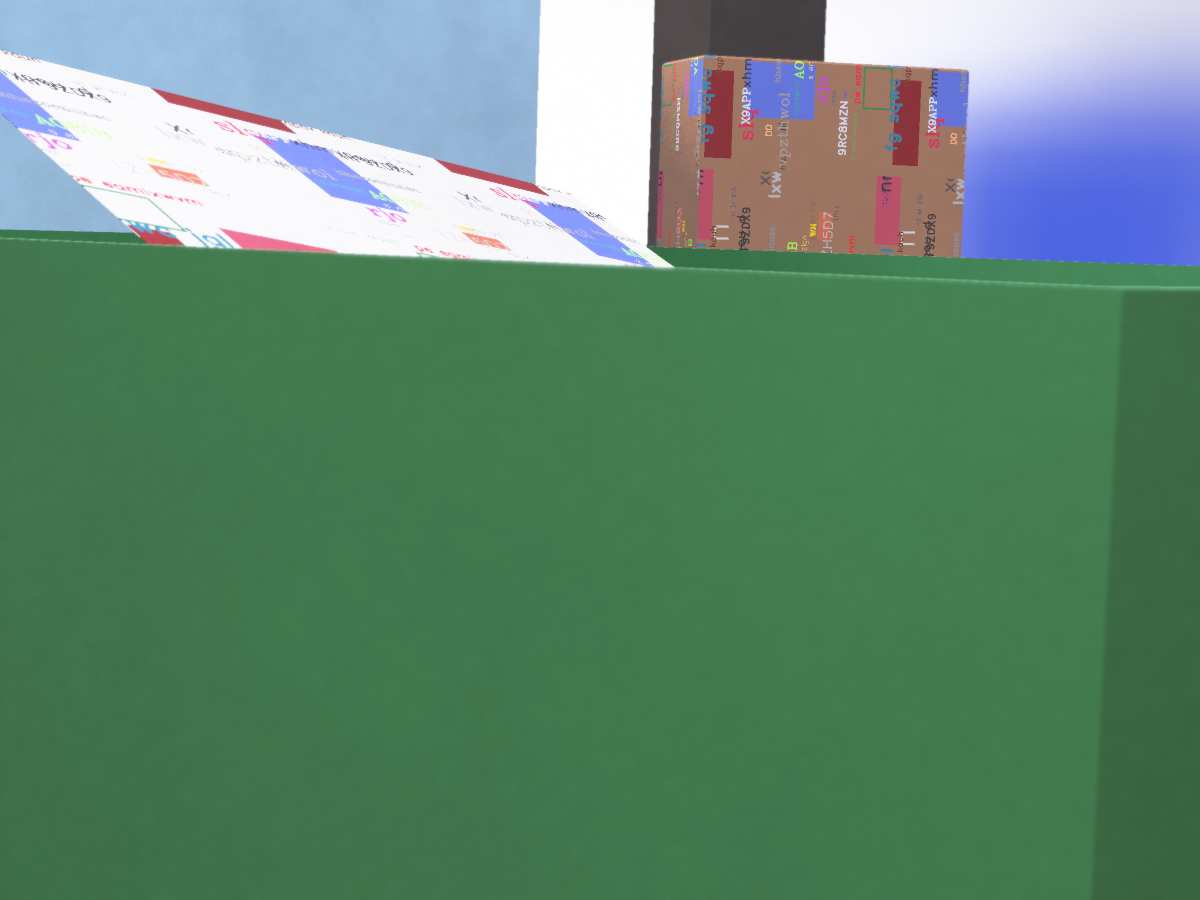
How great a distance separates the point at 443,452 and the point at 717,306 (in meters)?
0.048

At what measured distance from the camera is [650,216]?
8.230 ft

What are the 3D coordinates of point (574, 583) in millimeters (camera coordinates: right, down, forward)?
(-3, 15, 255)

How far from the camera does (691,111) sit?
752 millimetres

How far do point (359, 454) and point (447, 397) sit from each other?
1.9 centimetres

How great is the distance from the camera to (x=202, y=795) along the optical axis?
311 mm

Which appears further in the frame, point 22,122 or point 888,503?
point 22,122

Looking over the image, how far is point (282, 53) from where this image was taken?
0.969 meters

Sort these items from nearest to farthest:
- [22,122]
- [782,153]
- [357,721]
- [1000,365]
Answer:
[1000,365] → [357,721] → [22,122] → [782,153]

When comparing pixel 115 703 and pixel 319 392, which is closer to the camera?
pixel 319 392

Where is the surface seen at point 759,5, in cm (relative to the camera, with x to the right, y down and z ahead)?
(17.5, -48.8, 247.3)

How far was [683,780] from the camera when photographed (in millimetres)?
244

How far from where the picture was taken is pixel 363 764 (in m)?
0.285

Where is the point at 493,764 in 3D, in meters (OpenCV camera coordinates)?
(-0.013, 0.037, 0.267)

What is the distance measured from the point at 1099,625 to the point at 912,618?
0.84 inches

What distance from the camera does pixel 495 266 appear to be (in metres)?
0.263

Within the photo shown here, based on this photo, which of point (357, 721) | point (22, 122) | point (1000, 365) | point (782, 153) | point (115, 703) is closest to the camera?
point (1000, 365)

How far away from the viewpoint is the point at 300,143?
1.712 feet

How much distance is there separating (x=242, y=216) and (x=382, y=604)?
0.181 meters

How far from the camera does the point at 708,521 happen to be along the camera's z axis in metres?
0.240

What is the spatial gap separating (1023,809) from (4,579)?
18.9 centimetres

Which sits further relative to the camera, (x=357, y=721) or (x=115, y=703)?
(x=115, y=703)

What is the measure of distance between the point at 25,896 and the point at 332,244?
0.522ft
